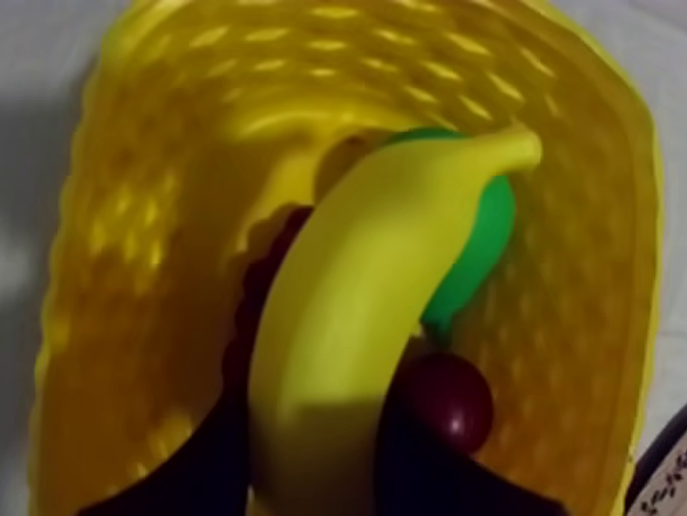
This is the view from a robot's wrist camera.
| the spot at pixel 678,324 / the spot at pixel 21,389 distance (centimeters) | 39 |
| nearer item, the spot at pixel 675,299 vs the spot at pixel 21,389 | spot at pixel 21,389 |
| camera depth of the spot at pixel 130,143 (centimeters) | 17 |
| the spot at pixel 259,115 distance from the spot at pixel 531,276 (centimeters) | 15 |
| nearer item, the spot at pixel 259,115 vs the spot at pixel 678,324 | spot at pixel 259,115 |
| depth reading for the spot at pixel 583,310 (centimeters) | 20 |
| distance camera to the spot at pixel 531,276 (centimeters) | 23 |
